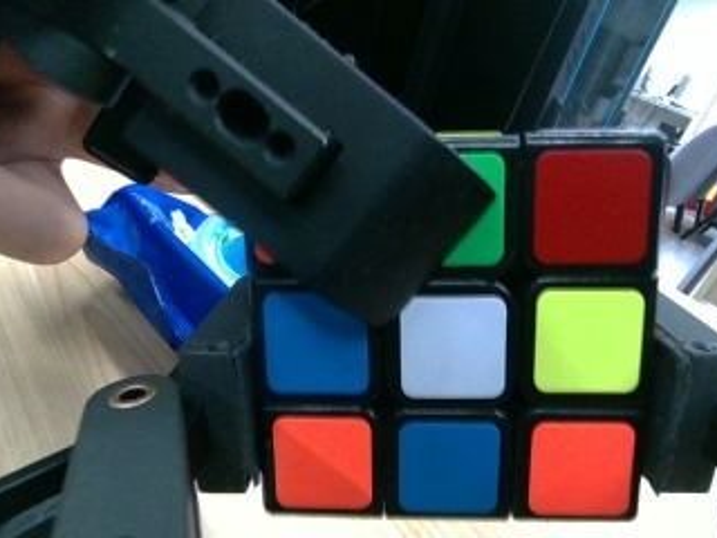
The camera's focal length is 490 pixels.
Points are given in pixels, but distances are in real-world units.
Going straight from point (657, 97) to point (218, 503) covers 487 cm.
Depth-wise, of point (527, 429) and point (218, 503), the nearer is point (527, 429).
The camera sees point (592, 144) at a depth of 6 cm.
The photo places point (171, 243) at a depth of 21 cm.
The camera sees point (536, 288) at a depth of 7 cm.
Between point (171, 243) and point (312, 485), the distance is 15 cm.
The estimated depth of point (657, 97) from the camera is 397 cm.
